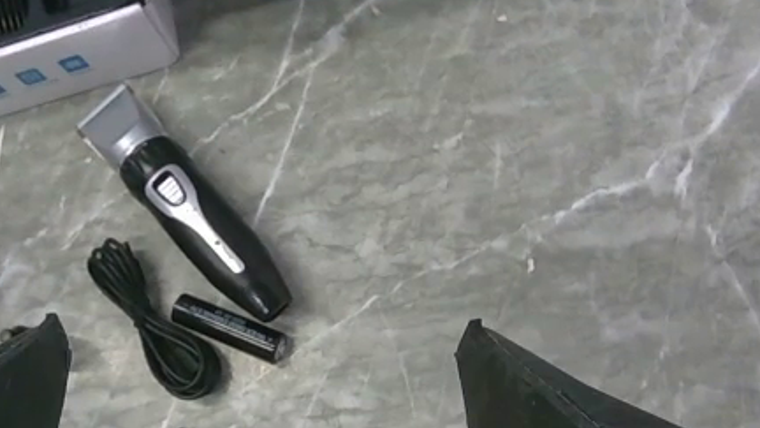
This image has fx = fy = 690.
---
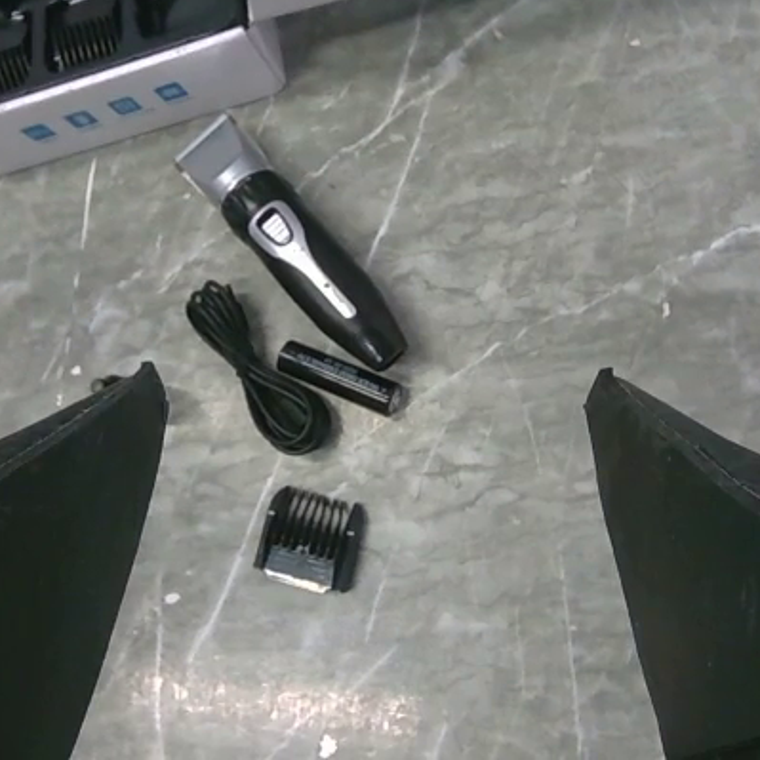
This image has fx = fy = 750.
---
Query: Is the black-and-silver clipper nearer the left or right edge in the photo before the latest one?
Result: Left.
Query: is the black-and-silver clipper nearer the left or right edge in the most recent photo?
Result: Left.
